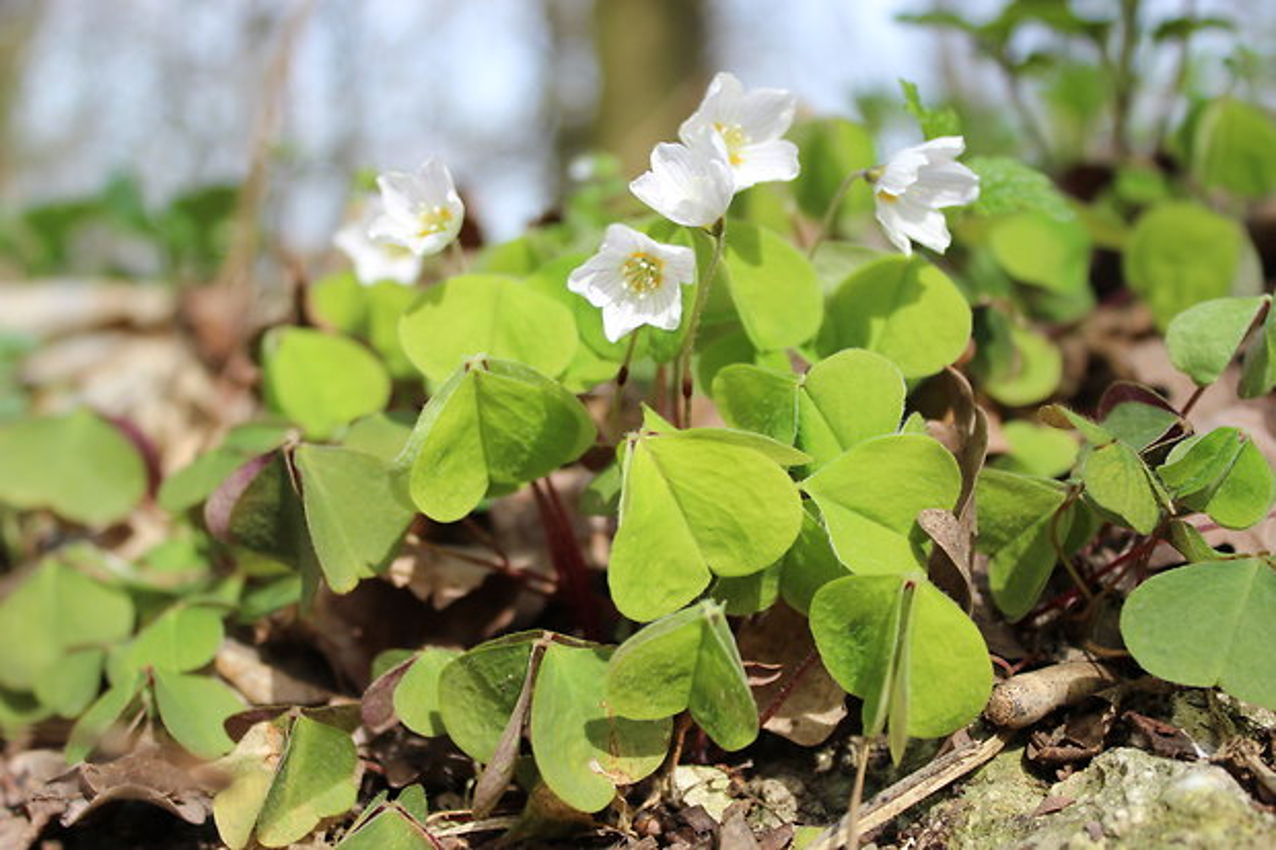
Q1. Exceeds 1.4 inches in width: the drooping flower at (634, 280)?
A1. nope

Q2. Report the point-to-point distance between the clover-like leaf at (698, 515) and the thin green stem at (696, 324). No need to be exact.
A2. approx. 1 inch

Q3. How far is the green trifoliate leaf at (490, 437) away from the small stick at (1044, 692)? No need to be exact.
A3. approx. 3 inches

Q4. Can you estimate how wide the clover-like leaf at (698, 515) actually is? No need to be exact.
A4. approx. 1 inch

